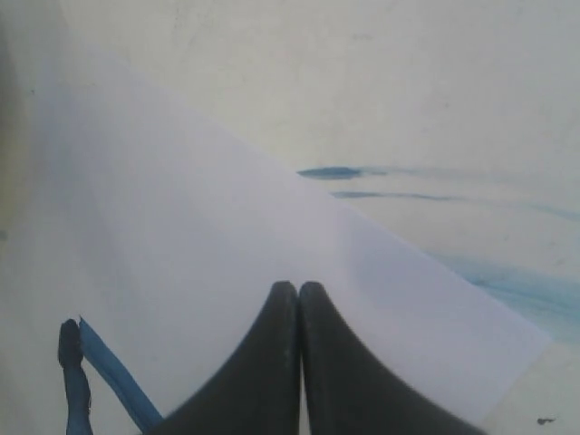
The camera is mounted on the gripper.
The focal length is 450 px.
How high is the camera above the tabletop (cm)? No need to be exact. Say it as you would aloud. Eleven centimetres
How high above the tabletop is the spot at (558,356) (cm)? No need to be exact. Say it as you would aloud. Zero centimetres
